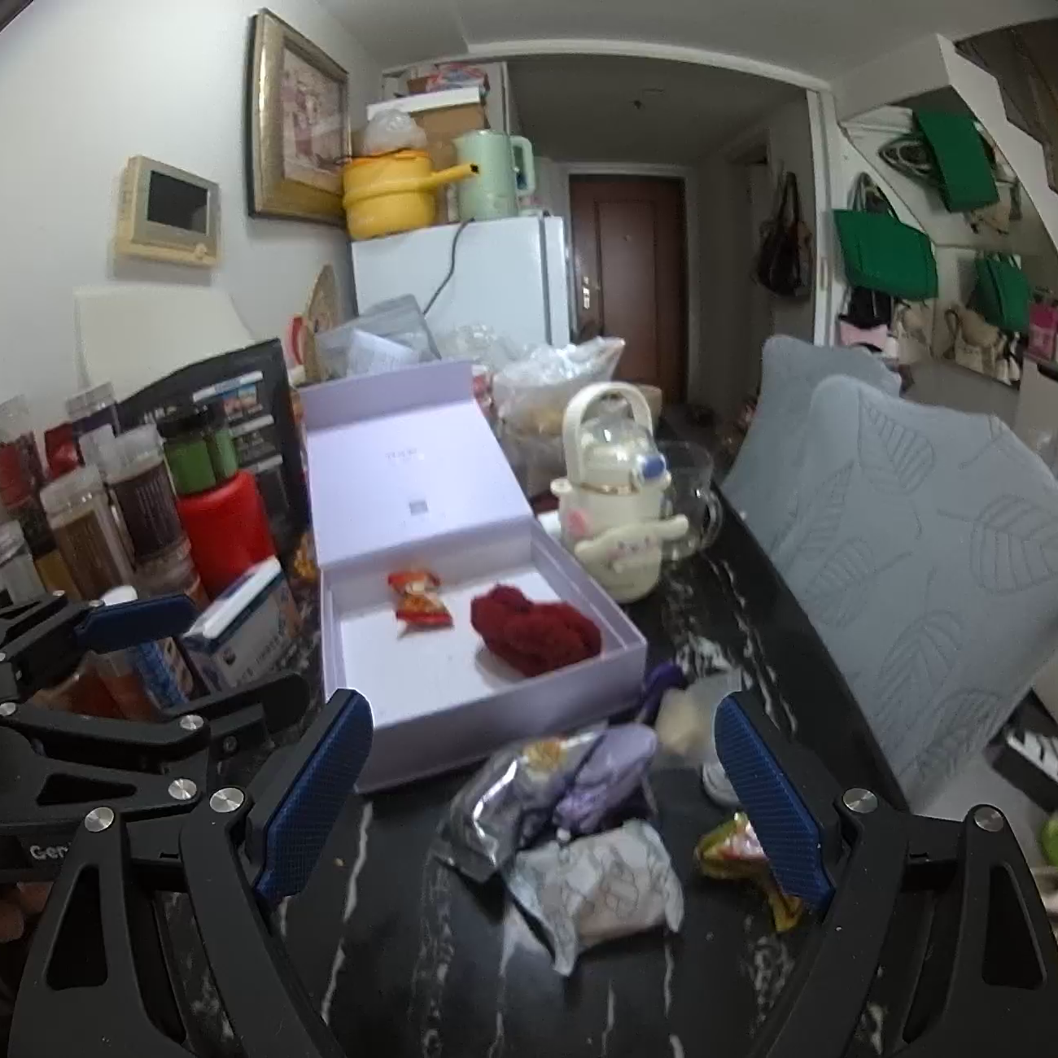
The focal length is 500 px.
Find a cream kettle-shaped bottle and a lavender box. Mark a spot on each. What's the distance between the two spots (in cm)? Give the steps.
Cream kettle-shaped bottle: pixel (615, 526), depth ≈ 41.7 cm
Lavender box: pixel (412, 479), depth ≈ 52.7 cm
Gap across the image ≈ 21.1 cm
Depth gap = 52.7 - 41.7 = 11.0 cm
Total distance = sqrt(gap across the image^2 + depth gap^2) = sqrt(21.1^2 + 11.0^2) = 23.8 cm
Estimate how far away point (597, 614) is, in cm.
40.6
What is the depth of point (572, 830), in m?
0.255
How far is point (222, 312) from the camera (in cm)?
62.5
